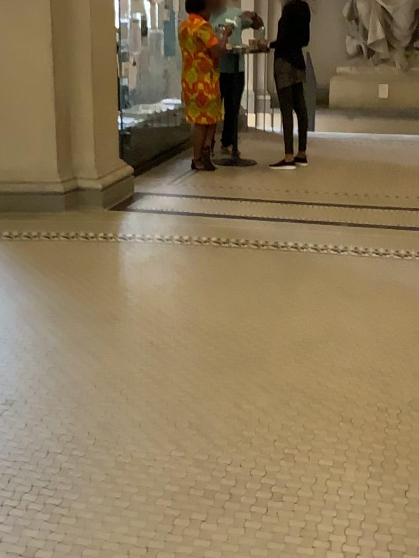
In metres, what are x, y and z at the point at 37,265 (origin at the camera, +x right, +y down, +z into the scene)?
(-0.97, -0.07, 4.74)

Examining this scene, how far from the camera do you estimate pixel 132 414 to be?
3.03 m

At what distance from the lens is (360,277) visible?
14.9ft

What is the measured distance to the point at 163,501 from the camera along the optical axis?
8.23 ft

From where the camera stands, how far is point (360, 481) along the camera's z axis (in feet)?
8.61

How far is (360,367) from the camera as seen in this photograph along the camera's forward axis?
11.3ft

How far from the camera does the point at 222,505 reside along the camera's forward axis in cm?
250

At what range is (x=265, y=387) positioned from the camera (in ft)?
10.7

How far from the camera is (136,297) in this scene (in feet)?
13.9

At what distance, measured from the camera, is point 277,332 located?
150 inches
